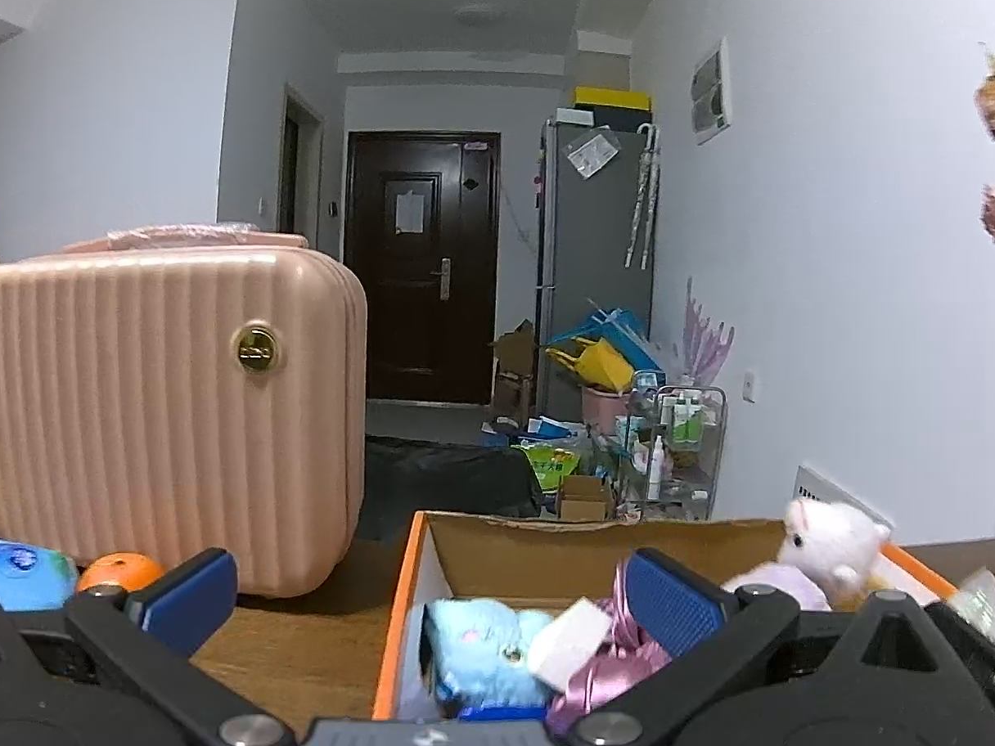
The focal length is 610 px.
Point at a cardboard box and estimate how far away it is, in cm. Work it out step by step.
Position in the image: (583, 497)
Edges: (558, 498), (610, 498)
Span in pixels = 610 − 558 = 52 px
Real span ≈ 18.8 cm
Distance = focal length × real span ÷ span in pixels = 610 × 18.8 ÷ 52 = 220.5 cm
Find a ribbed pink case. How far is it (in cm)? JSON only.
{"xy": [124, 427], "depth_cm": 36.8}
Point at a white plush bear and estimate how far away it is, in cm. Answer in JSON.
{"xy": [834, 541], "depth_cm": 26.3}
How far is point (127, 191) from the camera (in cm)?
246.0
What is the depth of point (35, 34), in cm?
232.5
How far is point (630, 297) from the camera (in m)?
2.861
